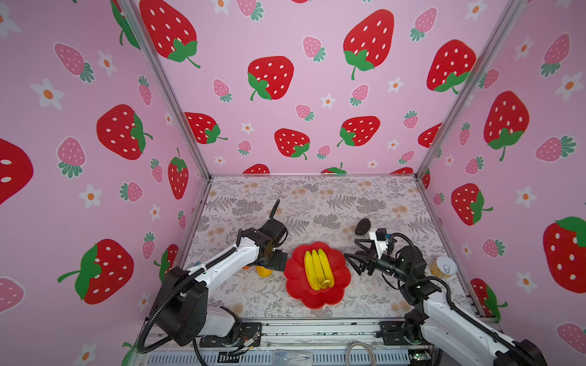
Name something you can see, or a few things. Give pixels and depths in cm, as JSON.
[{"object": "dark avocado", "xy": [363, 226], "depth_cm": 99.5}]
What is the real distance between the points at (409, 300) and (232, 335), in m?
0.520
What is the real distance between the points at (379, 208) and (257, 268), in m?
0.645
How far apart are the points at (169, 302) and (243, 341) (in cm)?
39.3
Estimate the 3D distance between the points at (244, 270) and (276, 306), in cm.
19.3
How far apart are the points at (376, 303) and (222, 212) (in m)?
0.782
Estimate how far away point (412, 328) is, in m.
0.657
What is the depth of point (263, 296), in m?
0.838
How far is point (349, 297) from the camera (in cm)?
83.6
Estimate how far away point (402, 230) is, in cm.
102.3
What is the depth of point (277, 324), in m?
0.789
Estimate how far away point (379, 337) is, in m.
0.741
